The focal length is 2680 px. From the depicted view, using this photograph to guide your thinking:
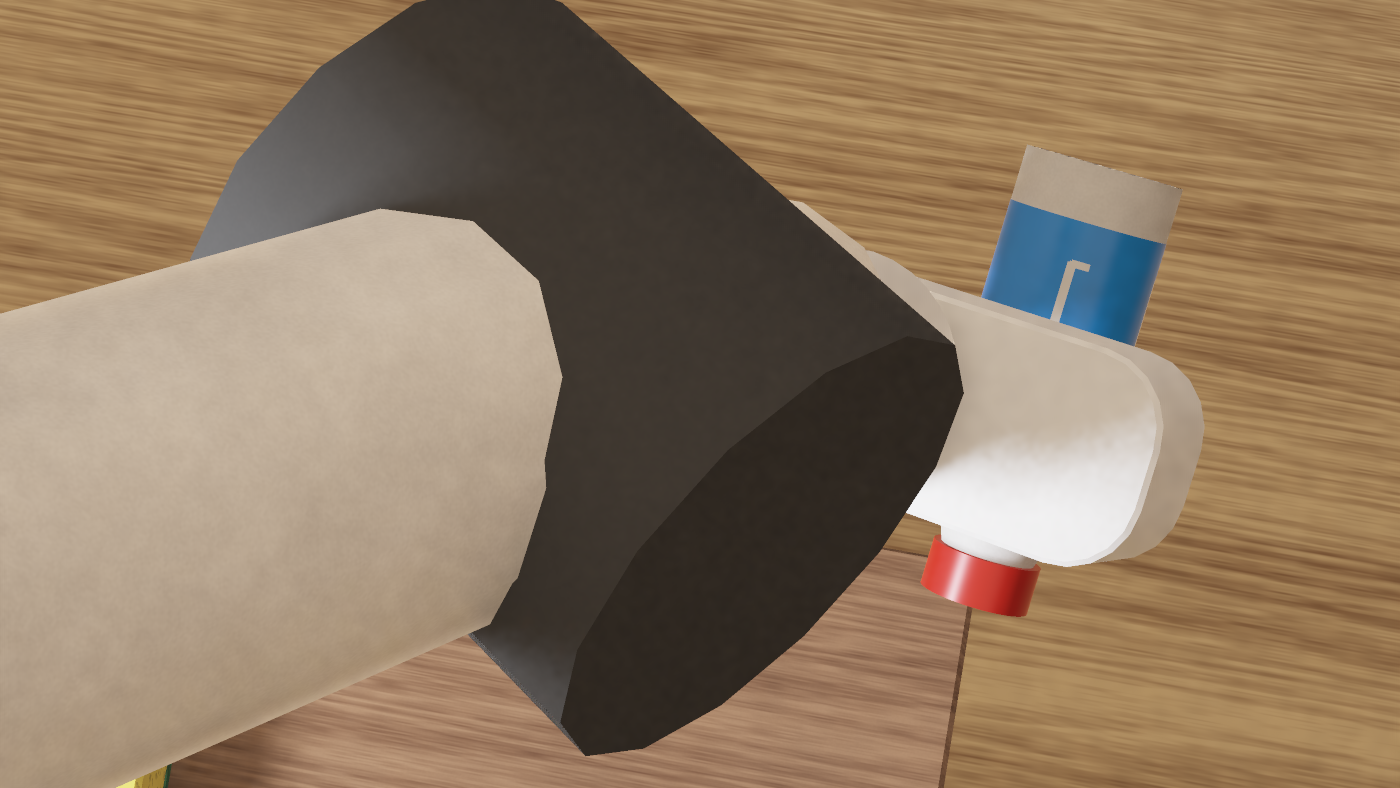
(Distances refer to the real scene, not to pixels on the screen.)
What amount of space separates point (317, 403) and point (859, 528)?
129 millimetres

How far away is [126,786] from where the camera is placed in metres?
0.876

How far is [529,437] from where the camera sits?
43.7 centimetres

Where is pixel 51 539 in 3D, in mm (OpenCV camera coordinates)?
(-90, 20, 373)

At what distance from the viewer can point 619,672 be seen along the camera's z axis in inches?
18.16

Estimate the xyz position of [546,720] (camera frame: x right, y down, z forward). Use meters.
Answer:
(-0.054, 0.114, 0.935)

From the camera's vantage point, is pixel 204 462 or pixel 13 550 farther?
pixel 204 462

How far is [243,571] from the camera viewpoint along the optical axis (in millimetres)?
396

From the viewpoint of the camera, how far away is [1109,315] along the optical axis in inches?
27.50

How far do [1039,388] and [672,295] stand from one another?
15.9cm

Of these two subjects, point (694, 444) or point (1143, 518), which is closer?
point (694, 444)

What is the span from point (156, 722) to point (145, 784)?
0.507 m

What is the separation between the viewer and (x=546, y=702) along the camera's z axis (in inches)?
18.01

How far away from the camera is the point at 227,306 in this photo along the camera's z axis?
1.362 feet

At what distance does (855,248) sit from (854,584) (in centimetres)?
43.6

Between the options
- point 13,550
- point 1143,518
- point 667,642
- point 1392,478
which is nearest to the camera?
point 13,550

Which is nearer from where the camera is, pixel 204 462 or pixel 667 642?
pixel 204 462

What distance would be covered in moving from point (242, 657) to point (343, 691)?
1.788 feet

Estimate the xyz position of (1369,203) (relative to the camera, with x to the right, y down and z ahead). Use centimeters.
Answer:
(51.0, -14.5, 204.3)

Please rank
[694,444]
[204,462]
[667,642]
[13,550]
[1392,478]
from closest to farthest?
[13,550]
[204,462]
[694,444]
[667,642]
[1392,478]

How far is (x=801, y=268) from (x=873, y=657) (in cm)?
50.7

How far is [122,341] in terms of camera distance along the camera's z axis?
1.314ft

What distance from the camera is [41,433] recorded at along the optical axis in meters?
0.380
